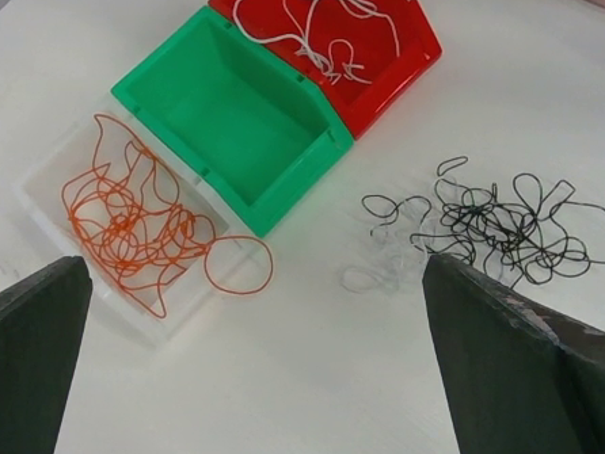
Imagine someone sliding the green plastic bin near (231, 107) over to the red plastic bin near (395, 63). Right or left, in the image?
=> right
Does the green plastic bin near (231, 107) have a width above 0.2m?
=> no
